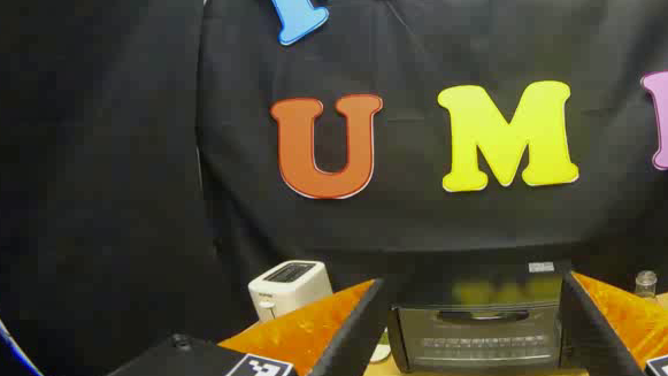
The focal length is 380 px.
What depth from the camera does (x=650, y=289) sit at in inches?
17.61

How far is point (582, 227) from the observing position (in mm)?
753

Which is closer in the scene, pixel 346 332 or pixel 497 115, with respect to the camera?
pixel 346 332

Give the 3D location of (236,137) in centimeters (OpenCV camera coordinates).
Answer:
(-29.4, -15.1, 105.5)

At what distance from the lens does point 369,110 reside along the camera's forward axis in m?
0.942

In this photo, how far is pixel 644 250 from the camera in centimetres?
68.9

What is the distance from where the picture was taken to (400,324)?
58.8 centimetres

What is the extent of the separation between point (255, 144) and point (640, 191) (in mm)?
1057

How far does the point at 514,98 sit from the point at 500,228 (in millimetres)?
378

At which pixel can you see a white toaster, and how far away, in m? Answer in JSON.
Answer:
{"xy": [289, 288], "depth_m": 0.780}

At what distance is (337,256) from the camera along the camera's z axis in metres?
1.012

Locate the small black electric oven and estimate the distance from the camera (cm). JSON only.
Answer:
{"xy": [480, 329], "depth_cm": 54.7}

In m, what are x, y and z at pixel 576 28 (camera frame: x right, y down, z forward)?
(0.603, -0.466, 0.705)

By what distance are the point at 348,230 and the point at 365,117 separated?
1.117 feet

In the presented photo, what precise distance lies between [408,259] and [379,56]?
1.999 feet

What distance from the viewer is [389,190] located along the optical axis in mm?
939

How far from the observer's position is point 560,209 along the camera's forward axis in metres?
0.776

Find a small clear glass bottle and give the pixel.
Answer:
(645, 282)

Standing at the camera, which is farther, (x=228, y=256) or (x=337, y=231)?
(x=228, y=256)

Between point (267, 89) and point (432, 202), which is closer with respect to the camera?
point (432, 202)
